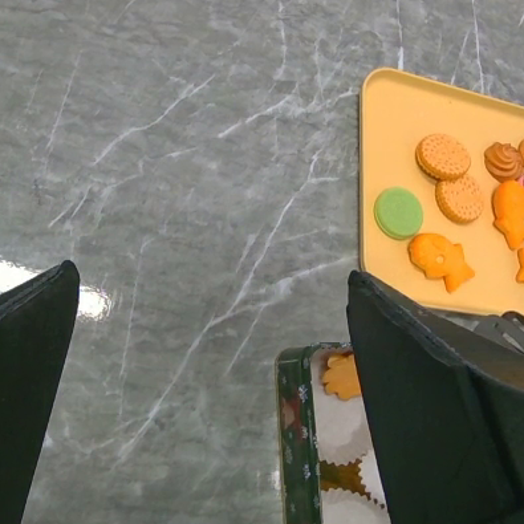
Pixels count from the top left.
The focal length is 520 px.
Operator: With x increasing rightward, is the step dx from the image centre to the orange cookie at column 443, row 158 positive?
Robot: yes
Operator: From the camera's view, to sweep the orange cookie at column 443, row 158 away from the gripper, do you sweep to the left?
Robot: no
